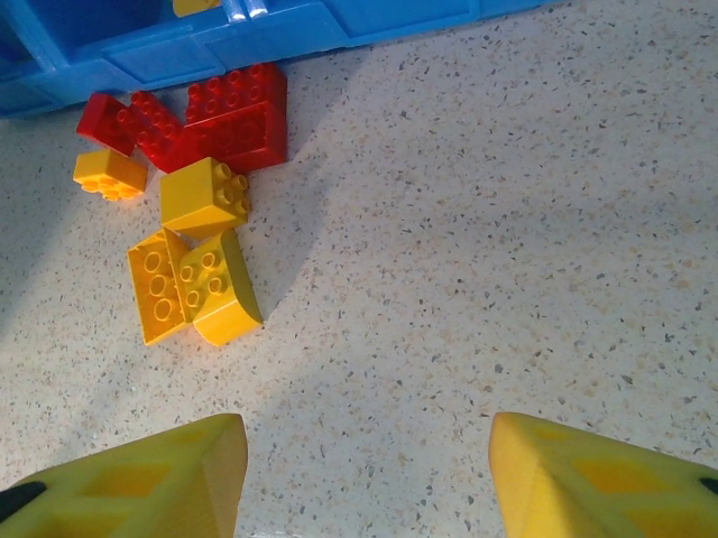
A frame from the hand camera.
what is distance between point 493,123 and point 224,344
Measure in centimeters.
19.0 centimetres
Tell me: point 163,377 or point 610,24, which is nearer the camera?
point 610,24
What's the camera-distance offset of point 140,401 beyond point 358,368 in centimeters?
4.8 centimetres
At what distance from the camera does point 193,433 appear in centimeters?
8.1 centimetres
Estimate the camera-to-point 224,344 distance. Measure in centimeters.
25.4 centimetres
